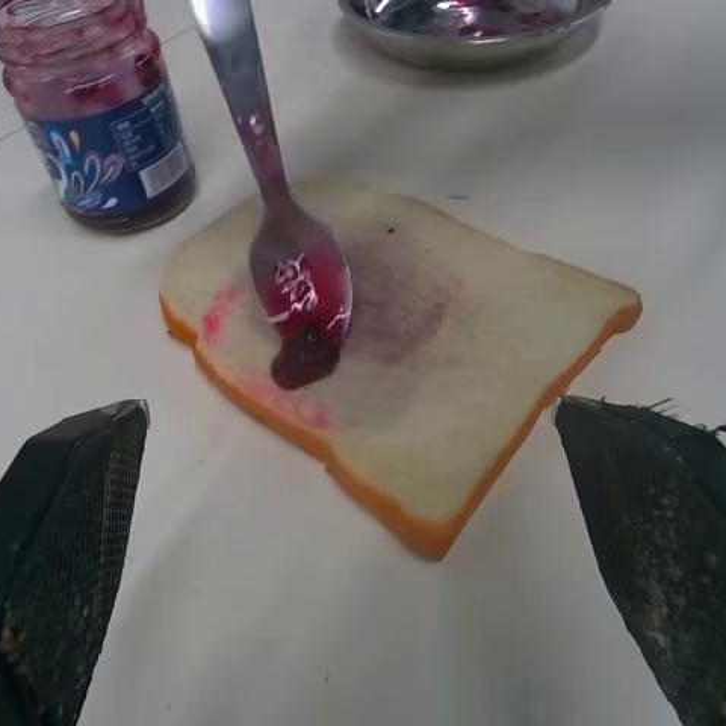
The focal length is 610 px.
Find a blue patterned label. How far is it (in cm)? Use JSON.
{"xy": [114, 162], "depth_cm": 22.5}
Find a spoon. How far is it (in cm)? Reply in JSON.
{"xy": [298, 263], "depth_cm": 16.6}
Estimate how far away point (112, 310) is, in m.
0.226
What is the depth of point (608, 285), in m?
0.188
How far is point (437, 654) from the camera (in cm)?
14.1
